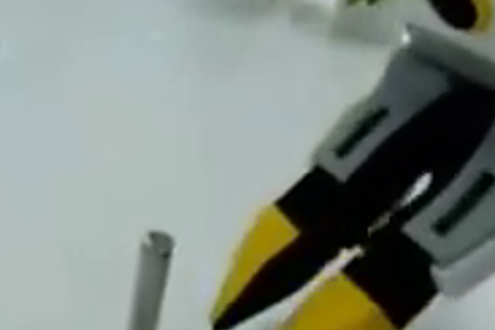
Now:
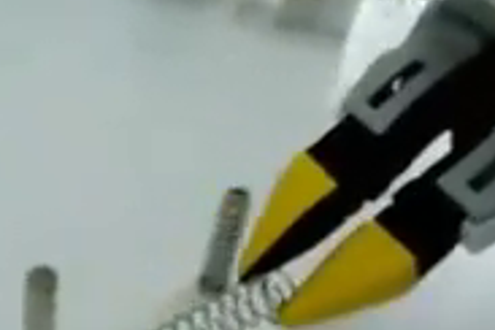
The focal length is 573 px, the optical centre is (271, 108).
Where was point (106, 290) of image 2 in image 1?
[177, 273]
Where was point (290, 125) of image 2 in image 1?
hidden
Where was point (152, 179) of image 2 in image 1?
[217, 174]
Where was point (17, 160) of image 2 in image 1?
[86, 153]
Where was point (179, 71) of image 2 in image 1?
[237, 76]
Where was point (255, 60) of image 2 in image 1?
[310, 67]
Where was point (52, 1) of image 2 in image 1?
[110, 8]
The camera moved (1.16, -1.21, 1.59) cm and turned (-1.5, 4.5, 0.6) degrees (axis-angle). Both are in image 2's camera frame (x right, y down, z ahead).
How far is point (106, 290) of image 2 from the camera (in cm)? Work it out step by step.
Same point in image 1: (177, 273)
Lens distortion: too large to triangulate
Depth ≈ 26.0 cm
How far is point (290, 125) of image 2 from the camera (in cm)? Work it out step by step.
Same point in image 1: hidden, so can't triangulate
Depth ≈ 52.6 cm
